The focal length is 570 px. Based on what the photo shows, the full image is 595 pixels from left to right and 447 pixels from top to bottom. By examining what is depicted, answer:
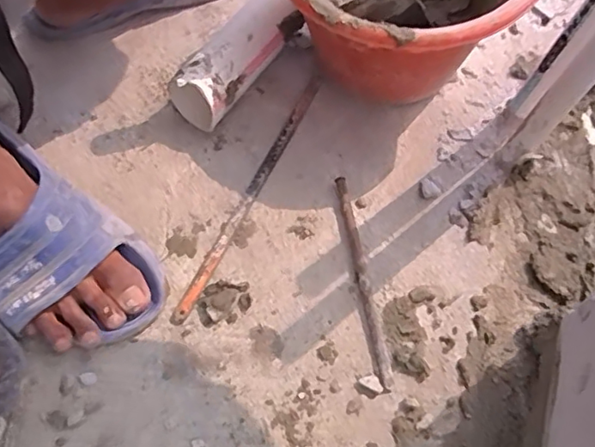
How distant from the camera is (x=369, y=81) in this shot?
0.563 metres

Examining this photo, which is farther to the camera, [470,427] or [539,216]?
[539,216]

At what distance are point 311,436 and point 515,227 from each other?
27.8 centimetres

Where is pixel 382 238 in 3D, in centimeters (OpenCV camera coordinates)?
(8.0, 1.4, 53.6)

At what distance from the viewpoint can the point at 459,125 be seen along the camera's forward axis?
2.006 ft

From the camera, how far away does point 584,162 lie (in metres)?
0.595

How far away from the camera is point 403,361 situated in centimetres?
47.6

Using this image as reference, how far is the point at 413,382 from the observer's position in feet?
1.546

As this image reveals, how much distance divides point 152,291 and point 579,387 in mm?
332

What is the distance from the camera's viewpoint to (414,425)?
454 millimetres

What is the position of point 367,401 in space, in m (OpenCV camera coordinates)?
(0.057, 0.144, 0.463)

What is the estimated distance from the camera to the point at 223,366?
1.529ft

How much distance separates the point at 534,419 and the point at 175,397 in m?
0.282

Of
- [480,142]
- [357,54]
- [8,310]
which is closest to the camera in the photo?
[8,310]

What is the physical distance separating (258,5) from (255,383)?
379 millimetres

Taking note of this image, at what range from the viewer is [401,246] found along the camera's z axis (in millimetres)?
534

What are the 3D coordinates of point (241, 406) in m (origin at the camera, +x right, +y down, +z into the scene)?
(-0.044, 0.145, 0.452)

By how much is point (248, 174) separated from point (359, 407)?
0.797 feet

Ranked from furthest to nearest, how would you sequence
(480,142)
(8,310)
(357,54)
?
(480,142) > (357,54) > (8,310)

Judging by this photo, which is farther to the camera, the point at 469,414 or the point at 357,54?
the point at 357,54

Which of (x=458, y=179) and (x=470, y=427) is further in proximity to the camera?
(x=458, y=179)

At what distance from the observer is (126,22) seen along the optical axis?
638 mm
